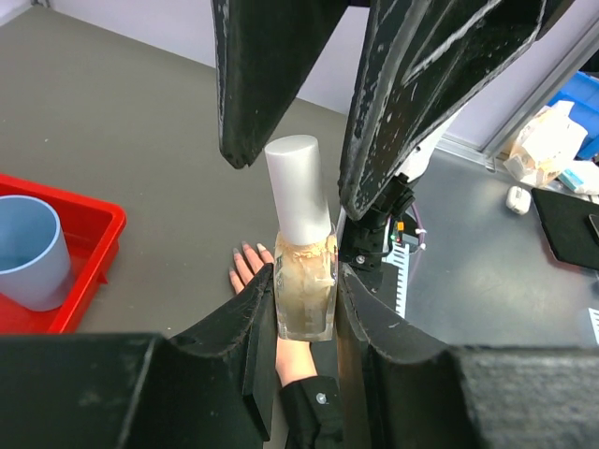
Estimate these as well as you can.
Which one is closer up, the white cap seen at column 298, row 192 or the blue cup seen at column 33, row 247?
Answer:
white cap
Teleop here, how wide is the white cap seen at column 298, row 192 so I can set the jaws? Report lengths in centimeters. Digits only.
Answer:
1.4
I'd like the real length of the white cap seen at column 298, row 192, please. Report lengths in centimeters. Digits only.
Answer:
3.2
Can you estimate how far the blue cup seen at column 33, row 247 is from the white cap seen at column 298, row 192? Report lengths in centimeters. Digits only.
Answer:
44.4
